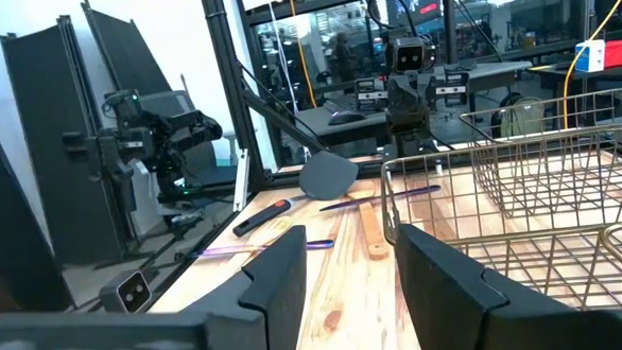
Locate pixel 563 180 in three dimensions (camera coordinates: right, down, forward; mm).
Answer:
(415, 10, 547)

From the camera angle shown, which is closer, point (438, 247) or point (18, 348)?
point (18, 348)

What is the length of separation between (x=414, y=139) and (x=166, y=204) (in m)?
0.639

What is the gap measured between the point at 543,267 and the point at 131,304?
19.03 inches

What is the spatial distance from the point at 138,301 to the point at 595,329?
0.488 metres

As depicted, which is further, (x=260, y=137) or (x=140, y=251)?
(x=140, y=251)

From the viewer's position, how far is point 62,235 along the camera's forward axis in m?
2.698

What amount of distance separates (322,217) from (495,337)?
0.558 m

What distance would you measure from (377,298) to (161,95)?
244.8 cm

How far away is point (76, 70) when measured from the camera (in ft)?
7.920

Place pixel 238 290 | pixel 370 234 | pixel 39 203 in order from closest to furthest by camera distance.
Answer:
pixel 238 290
pixel 370 234
pixel 39 203

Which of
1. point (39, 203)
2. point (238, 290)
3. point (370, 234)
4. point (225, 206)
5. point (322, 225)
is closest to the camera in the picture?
point (238, 290)

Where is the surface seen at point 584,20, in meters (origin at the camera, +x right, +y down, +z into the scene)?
(2.137, -1.208, 2.603)

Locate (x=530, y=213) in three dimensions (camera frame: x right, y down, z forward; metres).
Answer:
(0.312, 0.055, 0.475)

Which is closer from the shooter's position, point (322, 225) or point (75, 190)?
point (322, 225)

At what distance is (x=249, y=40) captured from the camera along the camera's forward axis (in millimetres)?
3695

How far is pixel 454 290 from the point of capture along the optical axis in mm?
66

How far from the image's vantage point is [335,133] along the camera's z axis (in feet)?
3.593

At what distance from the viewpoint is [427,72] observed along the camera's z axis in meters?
0.566

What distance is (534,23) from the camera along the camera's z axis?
3.134m

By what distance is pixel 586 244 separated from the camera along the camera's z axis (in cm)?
39.0

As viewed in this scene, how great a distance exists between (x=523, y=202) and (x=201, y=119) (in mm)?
836

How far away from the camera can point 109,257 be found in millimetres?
2745
